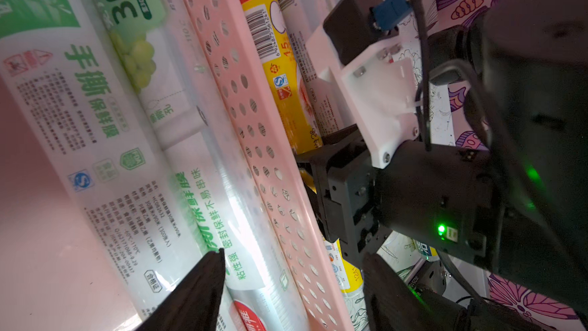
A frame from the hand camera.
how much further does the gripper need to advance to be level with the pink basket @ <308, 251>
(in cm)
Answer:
3.8
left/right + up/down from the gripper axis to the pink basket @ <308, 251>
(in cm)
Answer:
right 0.9 / down 4.1
